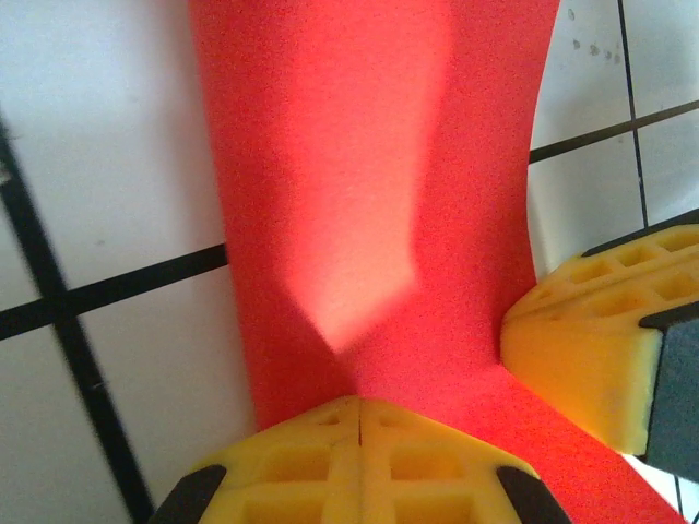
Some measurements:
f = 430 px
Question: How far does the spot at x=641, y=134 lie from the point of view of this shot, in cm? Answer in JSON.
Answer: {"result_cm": 17.4}

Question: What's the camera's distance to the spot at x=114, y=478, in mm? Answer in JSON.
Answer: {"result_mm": 69}

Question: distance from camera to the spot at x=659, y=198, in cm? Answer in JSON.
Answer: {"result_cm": 18.5}

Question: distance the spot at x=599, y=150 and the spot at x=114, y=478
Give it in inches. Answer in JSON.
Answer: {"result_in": 6.8}

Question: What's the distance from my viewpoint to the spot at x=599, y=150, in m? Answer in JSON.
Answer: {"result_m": 0.155}

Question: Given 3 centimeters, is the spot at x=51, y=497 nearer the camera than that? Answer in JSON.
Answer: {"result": false}

